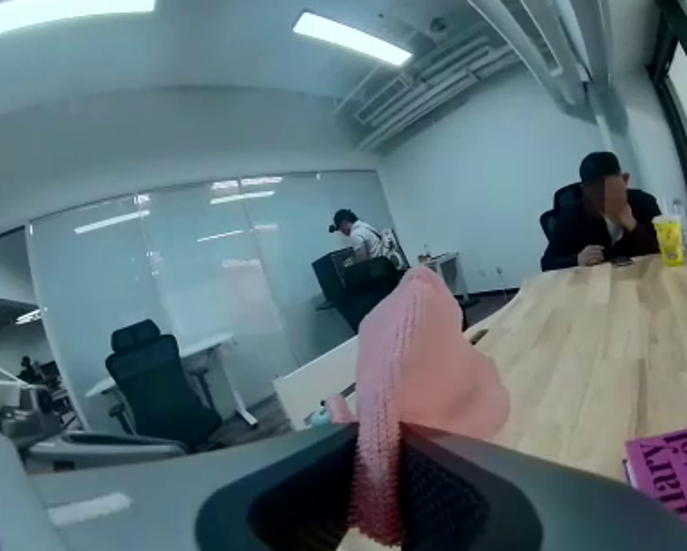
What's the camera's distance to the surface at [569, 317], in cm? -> 52.3 centimetres
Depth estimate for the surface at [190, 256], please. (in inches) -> 102.6 inches
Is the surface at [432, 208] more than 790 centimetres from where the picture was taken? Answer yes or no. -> No
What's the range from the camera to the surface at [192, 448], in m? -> 1.291 metres
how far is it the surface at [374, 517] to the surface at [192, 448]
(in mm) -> 1753 millimetres
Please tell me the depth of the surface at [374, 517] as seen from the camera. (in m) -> 0.071 metres
